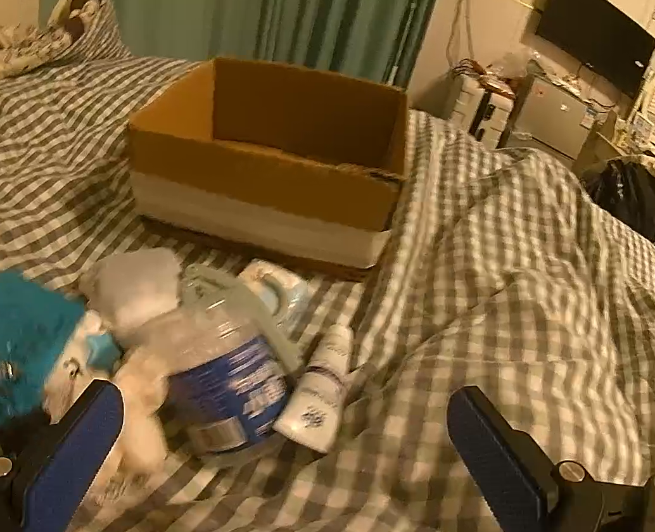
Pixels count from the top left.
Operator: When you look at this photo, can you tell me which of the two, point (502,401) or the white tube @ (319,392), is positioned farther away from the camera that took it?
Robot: The white tube @ (319,392) is the more distant one.
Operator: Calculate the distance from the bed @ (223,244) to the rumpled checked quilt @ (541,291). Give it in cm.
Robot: Around 27 cm, point to point.
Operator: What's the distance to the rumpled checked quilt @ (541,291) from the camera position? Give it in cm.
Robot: Maybe 28 cm.
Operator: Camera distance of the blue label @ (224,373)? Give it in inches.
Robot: Its depth is about 7 in.
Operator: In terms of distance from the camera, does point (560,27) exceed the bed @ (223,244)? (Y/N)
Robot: Y.
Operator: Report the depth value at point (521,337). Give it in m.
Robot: 0.24 m from the camera.
